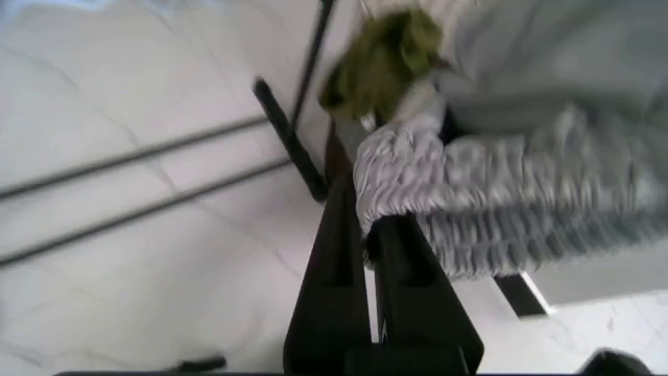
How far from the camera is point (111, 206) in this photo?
73.8 cm

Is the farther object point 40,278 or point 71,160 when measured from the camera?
point 71,160

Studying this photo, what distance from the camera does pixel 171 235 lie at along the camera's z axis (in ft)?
2.45

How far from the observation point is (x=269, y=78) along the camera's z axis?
3.308ft

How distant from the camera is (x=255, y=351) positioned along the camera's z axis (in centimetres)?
69.5

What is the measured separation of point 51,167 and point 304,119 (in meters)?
0.61

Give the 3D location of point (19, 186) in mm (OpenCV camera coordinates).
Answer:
(-660, -3, 700)

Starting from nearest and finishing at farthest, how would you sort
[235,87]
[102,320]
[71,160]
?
[102,320], [71,160], [235,87]

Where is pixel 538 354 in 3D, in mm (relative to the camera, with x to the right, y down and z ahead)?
(530, 433, 870)

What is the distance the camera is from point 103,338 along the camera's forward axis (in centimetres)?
63.5

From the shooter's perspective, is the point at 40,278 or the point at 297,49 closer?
the point at 40,278

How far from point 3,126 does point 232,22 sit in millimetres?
652

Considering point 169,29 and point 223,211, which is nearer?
point 223,211

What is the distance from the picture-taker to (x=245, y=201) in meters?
0.83

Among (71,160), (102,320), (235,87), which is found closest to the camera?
(102,320)

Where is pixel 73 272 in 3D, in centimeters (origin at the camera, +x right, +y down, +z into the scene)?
(-52.0, 16.8, 66.7)

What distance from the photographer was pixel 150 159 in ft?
2.64

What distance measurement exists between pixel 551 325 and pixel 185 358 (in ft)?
3.05

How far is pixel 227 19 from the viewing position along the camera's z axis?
106.3 cm

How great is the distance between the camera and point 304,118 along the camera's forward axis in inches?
38.47

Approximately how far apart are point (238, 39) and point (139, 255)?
698 millimetres

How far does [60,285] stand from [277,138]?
57.1 cm

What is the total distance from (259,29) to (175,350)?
935mm
